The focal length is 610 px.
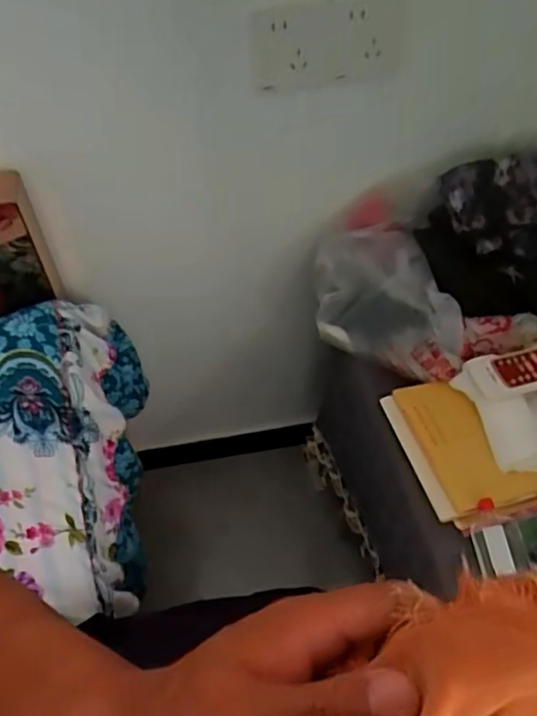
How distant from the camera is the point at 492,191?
0.805m

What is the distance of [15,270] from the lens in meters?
0.865

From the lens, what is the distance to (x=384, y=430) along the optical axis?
30.15 inches

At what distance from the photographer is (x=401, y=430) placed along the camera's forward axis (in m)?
0.748

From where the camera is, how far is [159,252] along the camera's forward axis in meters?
1.003

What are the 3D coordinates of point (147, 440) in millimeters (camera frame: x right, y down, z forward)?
(-260, 178, 1291)

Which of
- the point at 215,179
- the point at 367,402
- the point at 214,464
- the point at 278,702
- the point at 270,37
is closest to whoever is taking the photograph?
the point at 278,702

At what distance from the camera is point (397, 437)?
2.467ft

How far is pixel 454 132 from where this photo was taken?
0.897 m

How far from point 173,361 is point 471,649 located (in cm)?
102.3

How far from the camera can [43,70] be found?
0.519m

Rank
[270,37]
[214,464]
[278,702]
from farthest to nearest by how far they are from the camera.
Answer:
[214,464] → [270,37] → [278,702]

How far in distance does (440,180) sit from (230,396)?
61.3 cm

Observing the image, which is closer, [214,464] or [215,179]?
[215,179]

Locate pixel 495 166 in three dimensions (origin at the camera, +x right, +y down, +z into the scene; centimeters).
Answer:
(29.0, -24.3, 81.4)

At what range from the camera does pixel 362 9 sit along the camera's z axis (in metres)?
0.685

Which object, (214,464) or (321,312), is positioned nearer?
(321,312)

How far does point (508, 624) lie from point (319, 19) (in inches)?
25.26

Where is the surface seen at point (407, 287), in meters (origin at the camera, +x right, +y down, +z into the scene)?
(0.179, -0.089, 0.803)

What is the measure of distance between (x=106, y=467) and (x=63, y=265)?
38.7cm

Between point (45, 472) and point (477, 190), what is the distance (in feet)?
2.100

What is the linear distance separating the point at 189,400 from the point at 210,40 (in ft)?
2.396

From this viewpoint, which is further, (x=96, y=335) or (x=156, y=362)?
(x=156, y=362)
